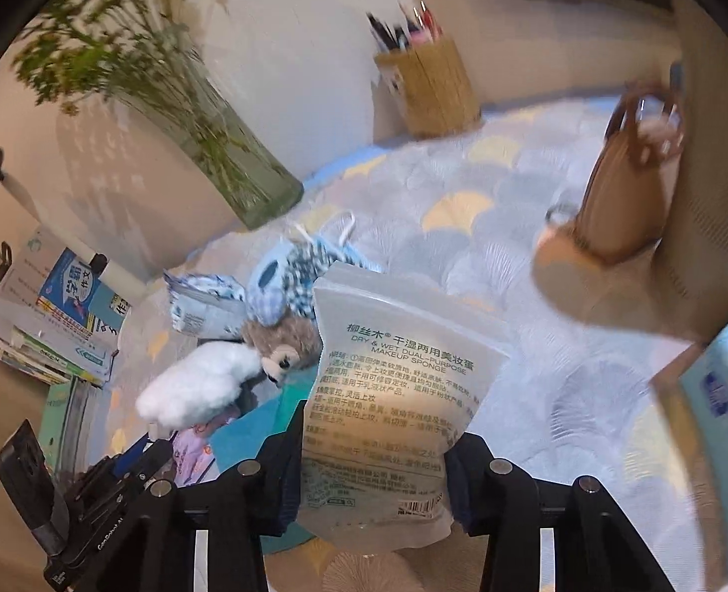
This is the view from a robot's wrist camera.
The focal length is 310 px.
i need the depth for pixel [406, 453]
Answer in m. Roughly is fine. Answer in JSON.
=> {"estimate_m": 0.08}
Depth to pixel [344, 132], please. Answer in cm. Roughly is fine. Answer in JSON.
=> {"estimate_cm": 37}
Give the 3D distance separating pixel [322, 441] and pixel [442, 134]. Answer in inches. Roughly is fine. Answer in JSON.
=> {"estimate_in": 13}
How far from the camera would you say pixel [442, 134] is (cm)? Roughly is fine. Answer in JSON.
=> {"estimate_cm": 30}
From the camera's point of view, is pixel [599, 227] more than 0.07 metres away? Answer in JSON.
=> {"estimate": true}
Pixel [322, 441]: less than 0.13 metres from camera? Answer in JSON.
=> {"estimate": true}
